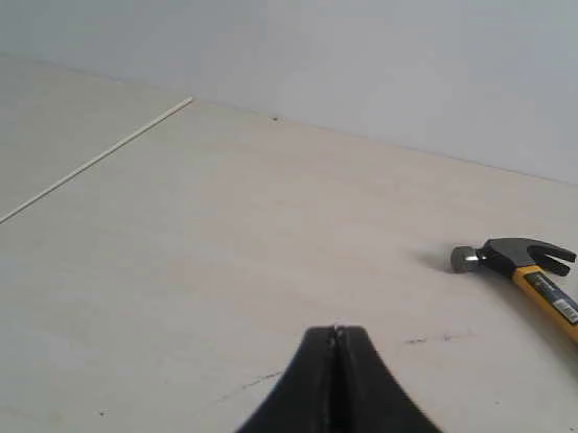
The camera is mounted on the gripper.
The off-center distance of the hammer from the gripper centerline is 16.2 cm right.
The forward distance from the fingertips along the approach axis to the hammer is 31.6 cm.
